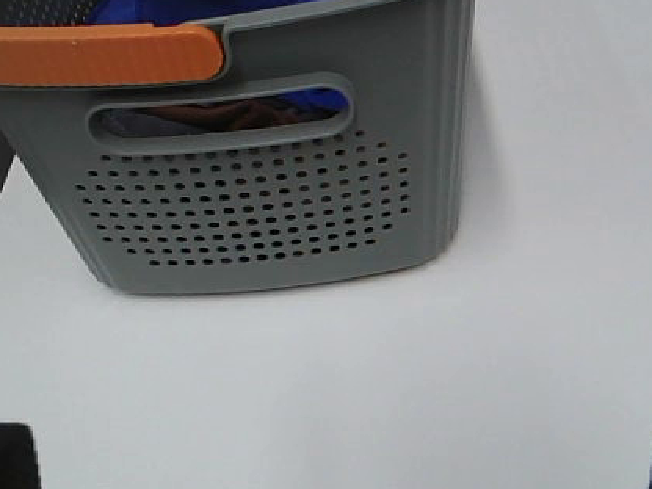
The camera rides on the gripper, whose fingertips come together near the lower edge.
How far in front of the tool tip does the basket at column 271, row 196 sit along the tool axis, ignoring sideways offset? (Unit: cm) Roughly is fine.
Roughly 28 cm.
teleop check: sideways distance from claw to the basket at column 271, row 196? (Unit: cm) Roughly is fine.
Should be 3 cm to the left.
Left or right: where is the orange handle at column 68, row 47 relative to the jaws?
Pretty sure it's left.
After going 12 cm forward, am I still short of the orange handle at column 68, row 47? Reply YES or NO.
YES
